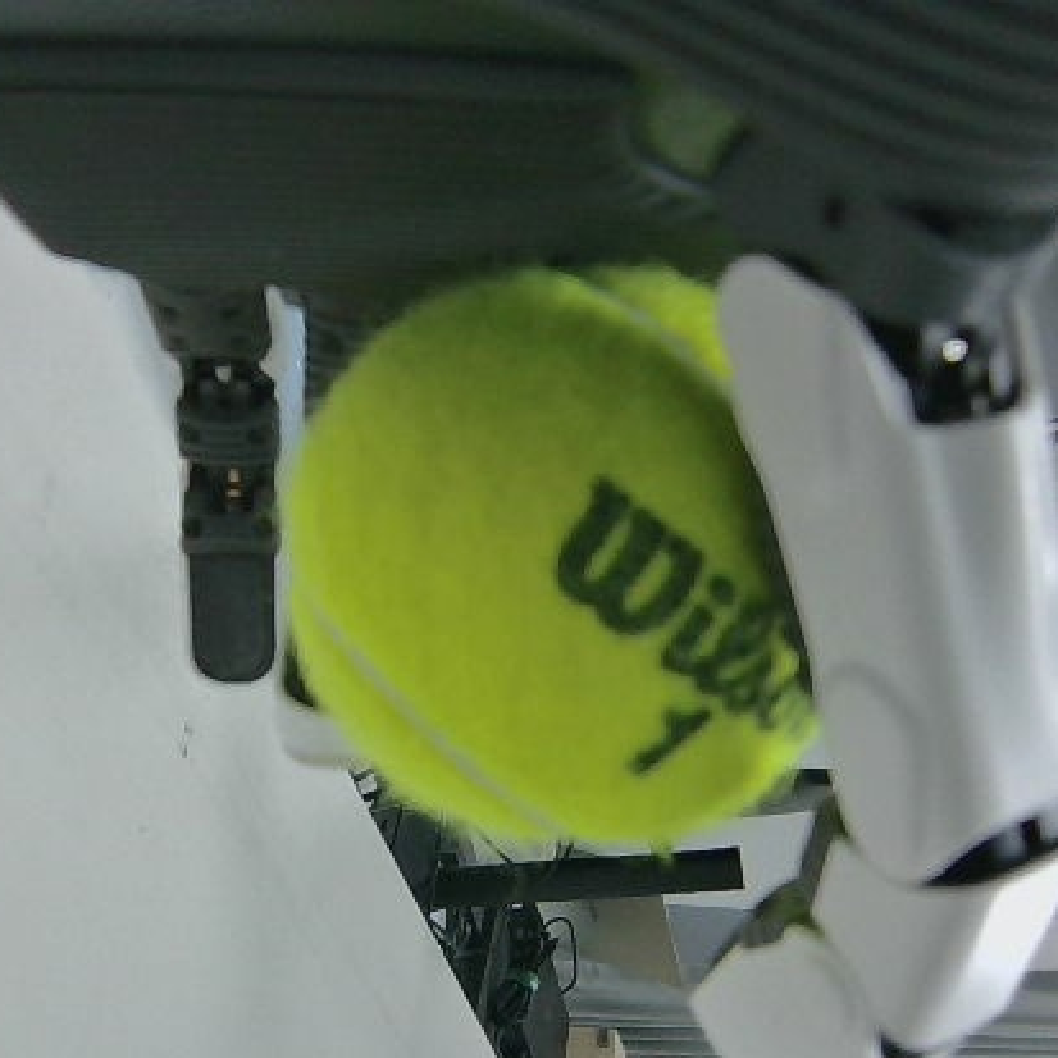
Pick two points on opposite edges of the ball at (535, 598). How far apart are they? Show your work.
True size ≈ 4.9 cm
Edges: (458, 289), (597, 845)
Size in pixels = √((597 - 458)² + (845 - 289)²) = 573 px
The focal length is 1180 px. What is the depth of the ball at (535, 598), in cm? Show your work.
Depth = focal length × true size / size in pixels = 1180 × 4.9 / 573 = 10.1 cm
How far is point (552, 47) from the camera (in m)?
0.072
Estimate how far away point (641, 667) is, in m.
0.095
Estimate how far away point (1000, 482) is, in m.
0.076
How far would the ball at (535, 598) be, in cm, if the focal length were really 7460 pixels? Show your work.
Depth = focal length × true size / size in pixels = 7460 × 4.9 / 573 = 63.8 cm
